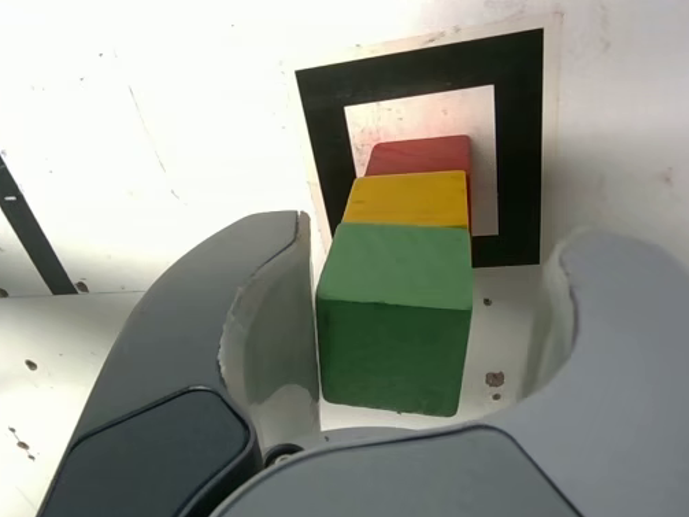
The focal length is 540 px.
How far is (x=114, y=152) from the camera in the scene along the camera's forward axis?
261 millimetres

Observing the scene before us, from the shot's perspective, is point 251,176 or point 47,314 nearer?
point 251,176

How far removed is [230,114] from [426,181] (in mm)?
102

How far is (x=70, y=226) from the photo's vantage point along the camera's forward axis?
29.2 centimetres

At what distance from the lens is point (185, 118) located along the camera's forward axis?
245 mm

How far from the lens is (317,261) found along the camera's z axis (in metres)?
0.279

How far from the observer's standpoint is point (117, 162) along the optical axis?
0.264 m

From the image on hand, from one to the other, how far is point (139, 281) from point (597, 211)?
243mm

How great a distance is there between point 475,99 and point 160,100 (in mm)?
139

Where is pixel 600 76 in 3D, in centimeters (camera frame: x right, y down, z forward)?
(9.7, -6.9, 21.1)

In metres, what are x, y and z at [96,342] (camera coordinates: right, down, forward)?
(-0.166, 0.056, 0.344)

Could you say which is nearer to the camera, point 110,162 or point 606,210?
point 606,210

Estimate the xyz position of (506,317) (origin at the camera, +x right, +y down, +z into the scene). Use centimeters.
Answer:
(8.3, 3.0, 28.1)

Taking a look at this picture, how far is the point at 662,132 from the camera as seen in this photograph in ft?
0.717

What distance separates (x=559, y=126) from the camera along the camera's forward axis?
223mm

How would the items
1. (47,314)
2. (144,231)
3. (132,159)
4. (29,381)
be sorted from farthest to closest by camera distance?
(29,381) → (47,314) → (144,231) → (132,159)

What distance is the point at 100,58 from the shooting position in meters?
0.234

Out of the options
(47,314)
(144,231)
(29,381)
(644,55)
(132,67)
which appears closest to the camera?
(644,55)

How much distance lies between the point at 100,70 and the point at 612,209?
0.236m

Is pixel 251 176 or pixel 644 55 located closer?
pixel 644 55

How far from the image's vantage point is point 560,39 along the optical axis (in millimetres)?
205

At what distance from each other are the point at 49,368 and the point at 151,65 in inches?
9.81
